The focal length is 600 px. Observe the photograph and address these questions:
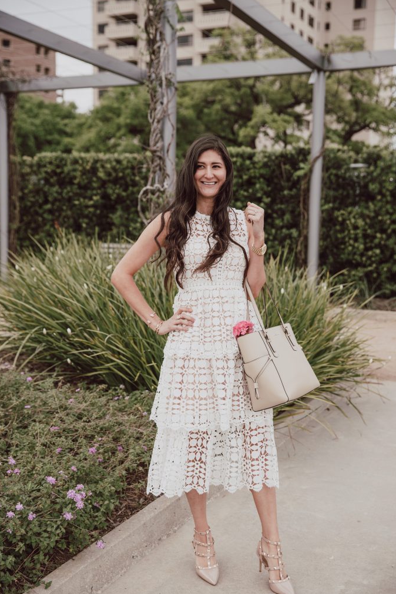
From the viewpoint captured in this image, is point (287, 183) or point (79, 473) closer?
point (79, 473)

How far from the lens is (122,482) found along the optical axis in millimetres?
3020

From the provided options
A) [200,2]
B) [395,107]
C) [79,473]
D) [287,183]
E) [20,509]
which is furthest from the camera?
[200,2]

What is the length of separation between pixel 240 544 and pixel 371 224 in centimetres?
702

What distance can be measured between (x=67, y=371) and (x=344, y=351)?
218 cm

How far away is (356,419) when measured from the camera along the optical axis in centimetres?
447

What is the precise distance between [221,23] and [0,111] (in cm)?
2318

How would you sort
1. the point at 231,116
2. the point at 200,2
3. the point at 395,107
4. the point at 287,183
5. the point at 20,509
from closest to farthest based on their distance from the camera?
the point at 20,509 → the point at 287,183 → the point at 395,107 → the point at 231,116 → the point at 200,2

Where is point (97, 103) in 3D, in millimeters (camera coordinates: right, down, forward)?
(-8726, -16740, 52183)

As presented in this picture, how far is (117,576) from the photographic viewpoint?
8.35ft

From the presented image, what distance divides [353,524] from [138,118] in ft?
69.9

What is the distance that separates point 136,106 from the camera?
2205cm

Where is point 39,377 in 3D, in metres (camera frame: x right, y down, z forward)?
(-1.19, 0.60, 4.53)

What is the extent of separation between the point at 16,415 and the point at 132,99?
2043 centimetres

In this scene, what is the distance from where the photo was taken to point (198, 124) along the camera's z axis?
2183cm

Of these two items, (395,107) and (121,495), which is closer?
(121,495)

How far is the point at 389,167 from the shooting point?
8919 mm

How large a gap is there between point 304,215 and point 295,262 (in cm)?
71

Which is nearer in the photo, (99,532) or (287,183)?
(99,532)

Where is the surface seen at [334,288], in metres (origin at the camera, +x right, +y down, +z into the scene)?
(1.27, -0.08, 5.64)

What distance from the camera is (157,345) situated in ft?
13.1

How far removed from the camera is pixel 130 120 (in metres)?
22.5

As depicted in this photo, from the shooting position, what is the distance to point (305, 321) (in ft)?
15.0
